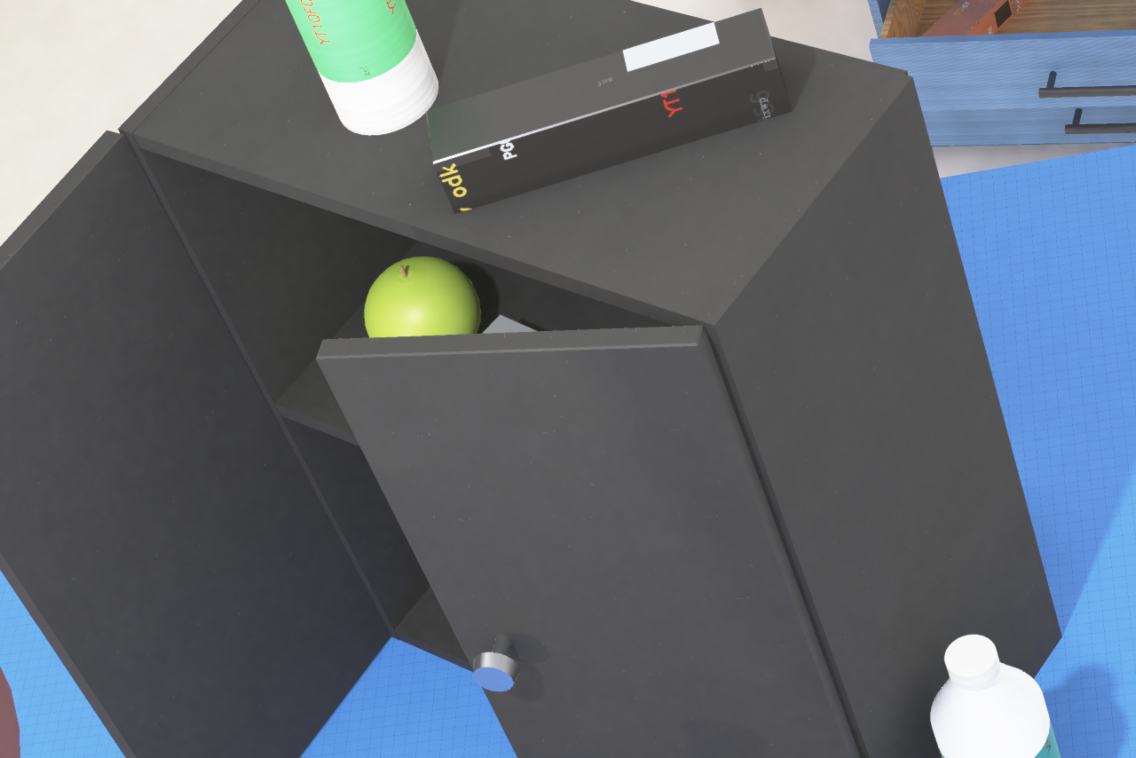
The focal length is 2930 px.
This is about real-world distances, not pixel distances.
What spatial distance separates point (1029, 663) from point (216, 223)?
0.584m

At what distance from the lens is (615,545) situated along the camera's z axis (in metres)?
1.604

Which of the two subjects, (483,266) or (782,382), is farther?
(483,266)

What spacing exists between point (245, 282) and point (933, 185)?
462 millimetres

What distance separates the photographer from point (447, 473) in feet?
5.208

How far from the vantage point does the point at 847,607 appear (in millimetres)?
1657

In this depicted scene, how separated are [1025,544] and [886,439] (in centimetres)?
21.6

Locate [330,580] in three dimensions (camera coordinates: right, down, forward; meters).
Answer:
(-0.161, 0.137, 1.982)

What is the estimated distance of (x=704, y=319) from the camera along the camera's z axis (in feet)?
4.832

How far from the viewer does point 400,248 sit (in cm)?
193.5

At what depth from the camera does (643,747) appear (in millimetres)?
1751

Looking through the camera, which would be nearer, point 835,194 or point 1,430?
point 835,194

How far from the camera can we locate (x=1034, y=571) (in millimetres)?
1834

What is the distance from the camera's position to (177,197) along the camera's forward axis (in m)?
1.756

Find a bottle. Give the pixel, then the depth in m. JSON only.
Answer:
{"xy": [990, 707], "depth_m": 1.687}

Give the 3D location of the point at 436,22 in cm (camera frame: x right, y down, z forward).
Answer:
(-7.7, -20.7, 170.1)

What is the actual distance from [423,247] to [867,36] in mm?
1755

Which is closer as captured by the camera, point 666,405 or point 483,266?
point 666,405
